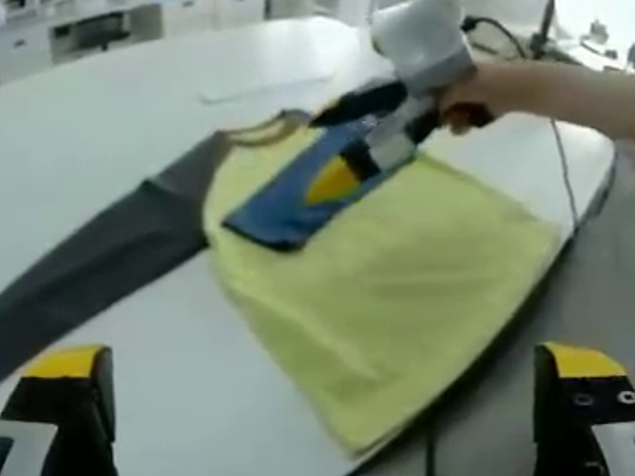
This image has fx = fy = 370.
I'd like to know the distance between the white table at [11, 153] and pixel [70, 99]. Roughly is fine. 222 mm
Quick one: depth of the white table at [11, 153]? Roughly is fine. 460 mm
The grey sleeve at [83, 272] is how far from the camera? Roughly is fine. 313 mm
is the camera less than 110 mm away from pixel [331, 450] no
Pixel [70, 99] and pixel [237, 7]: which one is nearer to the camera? pixel [70, 99]
